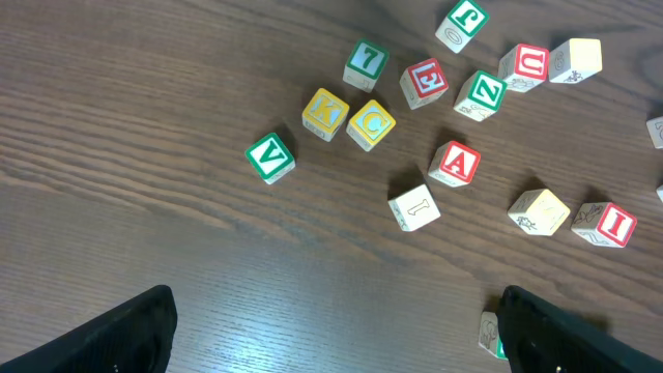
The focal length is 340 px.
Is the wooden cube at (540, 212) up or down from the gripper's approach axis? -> down
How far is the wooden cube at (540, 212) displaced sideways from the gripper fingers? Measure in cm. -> 17.6 cm right
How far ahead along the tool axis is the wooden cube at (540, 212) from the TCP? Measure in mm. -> 176 mm
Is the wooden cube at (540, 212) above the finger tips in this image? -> yes
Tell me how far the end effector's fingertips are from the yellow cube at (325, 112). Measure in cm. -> 20.9 cm
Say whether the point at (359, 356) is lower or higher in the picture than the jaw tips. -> lower
